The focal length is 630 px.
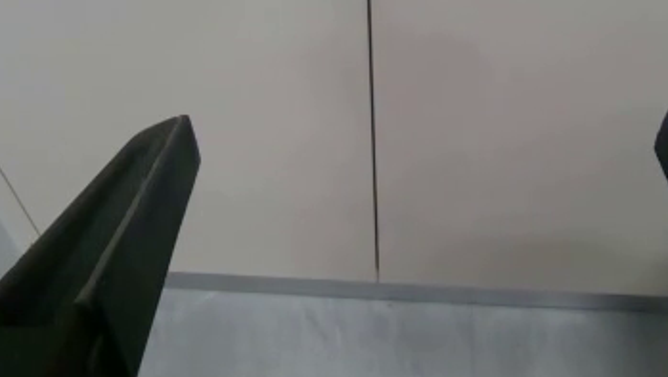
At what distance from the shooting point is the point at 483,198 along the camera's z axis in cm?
61.4

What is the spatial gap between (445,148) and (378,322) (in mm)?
330

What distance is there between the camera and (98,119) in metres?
0.600

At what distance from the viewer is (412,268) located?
71.2cm

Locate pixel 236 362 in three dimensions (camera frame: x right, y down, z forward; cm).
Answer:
(-11.9, 21.5, 79.6)

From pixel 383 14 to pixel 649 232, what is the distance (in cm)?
36.9

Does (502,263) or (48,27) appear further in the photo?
(502,263)

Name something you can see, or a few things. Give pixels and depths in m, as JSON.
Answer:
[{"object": "white cabinet doors", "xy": [540, 39], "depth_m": 0.477}]

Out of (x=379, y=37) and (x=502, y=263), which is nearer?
(x=379, y=37)

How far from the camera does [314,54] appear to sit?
1.693 feet

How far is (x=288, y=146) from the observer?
0.597 meters

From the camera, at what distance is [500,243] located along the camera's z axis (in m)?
0.663

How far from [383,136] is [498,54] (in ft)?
0.434

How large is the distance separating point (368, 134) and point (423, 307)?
342mm

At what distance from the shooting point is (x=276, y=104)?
56.1 centimetres

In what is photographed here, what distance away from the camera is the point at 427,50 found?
0.498 meters

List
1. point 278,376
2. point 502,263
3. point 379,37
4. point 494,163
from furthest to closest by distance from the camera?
point 278,376, point 502,263, point 494,163, point 379,37

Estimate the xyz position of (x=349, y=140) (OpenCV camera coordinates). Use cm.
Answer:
(1.5, -4.5, 58.1)
